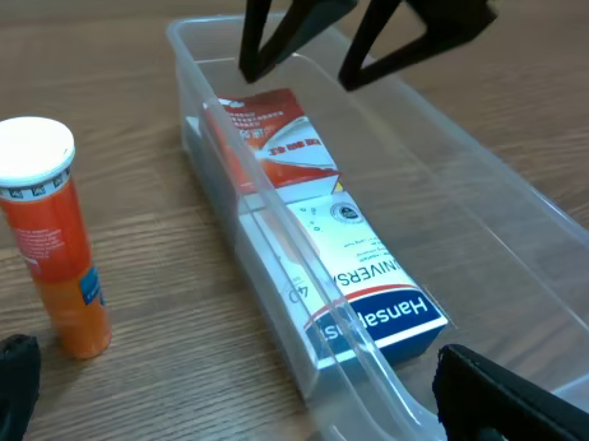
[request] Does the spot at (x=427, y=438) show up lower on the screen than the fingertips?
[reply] Yes
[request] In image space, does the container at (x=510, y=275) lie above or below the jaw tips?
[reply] Above
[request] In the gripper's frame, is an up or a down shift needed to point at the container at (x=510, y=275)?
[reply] Down
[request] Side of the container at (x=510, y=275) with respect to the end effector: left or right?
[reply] Right
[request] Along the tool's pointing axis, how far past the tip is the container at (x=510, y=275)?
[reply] Approximately 0.173 metres
